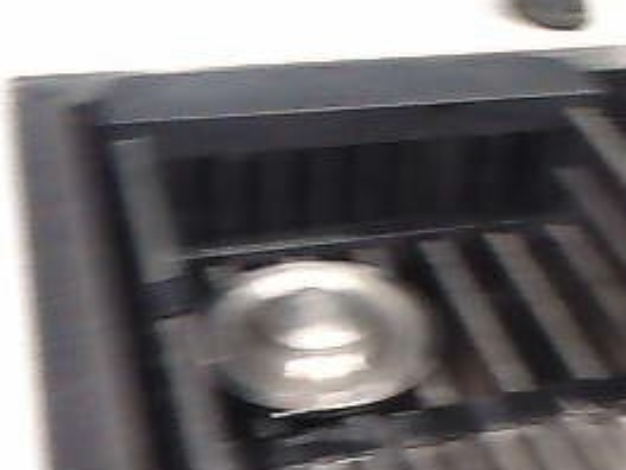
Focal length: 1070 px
How far is point <560, 468> from me, looking through this camera (centimeters)?
About 37.6 centimetres.

Find the distance between point <55, 48> and the camera. Use centimeters.
It's about 48.1 centimetres away.

Judging by depth only, is point <124, 454> nearer to the viewer than point <250, 233>?
yes

What's the z-distance of point <69, 418> from the camera (centimeters)?
Maybe 29.6 centimetres.

